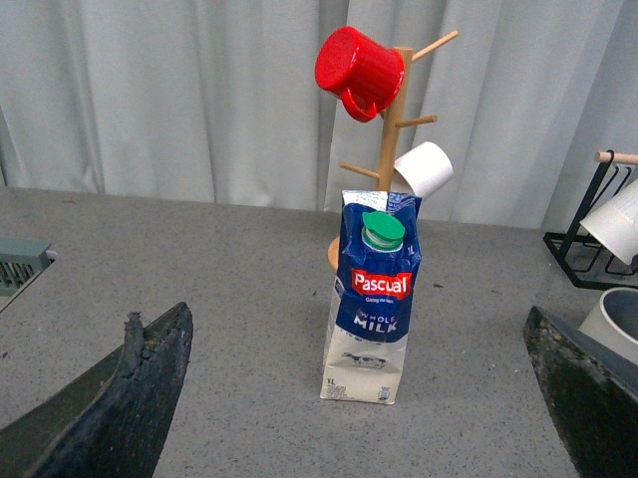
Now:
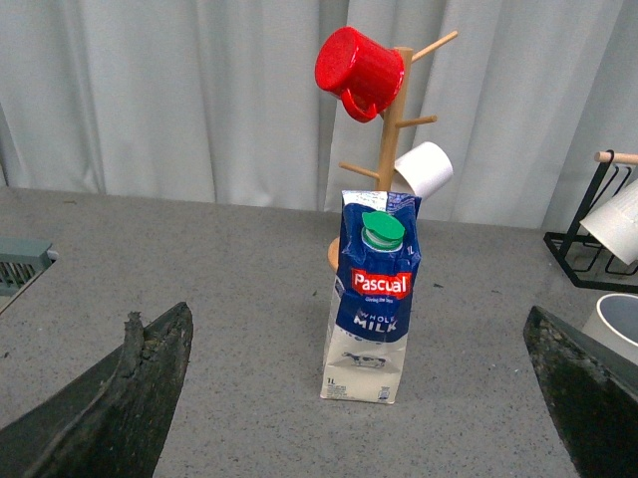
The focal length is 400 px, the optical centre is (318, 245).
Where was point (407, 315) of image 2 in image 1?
[407, 315]
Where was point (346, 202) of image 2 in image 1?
[346, 202]
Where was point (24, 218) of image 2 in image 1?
[23, 218]
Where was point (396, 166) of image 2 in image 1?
[396, 166]
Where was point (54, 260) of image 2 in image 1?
[53, 260]
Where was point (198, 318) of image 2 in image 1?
[198, 318]
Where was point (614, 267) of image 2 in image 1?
[614, 267]
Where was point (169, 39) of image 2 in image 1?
[169, 38]
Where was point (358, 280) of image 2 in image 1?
[358, 280]
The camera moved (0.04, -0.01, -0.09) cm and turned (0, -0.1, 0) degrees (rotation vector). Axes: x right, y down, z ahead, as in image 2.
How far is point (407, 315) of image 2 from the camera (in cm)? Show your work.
In image 1: (407, 315)
Lens distortion: small
With the camera's turn undone = (407, 315) rotated by (0, 0.1, 0) degrees = (408, 315)
Parallax in x = 408 - 407 = 1 px, too small to triangulate
Estimated depth ≈ 31.6 cm
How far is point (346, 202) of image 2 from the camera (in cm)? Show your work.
In image 1: (346, 202)
Lens distortion: small
With the camera's turn undone = (346, 202) rotated by (0, 0.1, 0) degrees = (347, 202)
Parallax in x = 347 - 346 = 1 px, too small to triangulate
Estimated depth ≈ 32.2 cm
